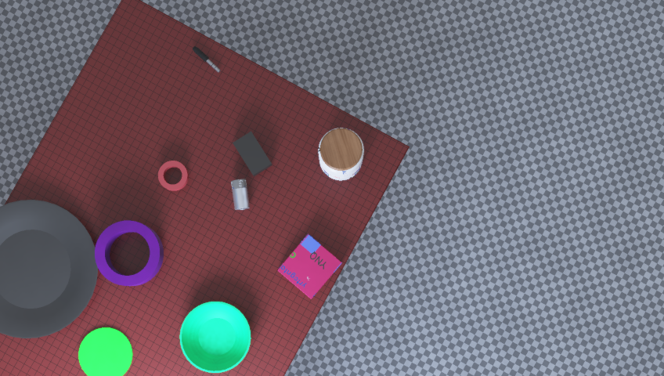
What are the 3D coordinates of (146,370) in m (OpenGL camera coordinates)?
(-0.316, -0.310, -2.193)

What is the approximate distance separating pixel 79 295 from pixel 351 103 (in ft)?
2.926

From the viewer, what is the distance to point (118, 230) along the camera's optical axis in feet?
7.107

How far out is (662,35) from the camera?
2858 mm

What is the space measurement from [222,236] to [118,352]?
10.37 inches

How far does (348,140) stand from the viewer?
2.074 metres

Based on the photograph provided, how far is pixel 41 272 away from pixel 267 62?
2.804 feet

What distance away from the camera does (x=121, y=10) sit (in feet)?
7.375

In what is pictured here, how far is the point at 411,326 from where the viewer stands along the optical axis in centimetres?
280.4

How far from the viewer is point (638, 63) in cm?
285.3

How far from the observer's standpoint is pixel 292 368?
2.797 meters

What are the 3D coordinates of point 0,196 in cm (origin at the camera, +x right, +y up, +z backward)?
(-73.0, -1.8, -283.3)

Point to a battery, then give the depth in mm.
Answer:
(239, 194), 2193 mm

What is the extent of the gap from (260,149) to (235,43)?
0.713 meters

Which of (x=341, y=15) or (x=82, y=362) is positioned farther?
(x=341, y=15)

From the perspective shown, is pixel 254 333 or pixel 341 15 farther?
pixel 341 15

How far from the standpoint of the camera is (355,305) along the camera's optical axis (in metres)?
2.809
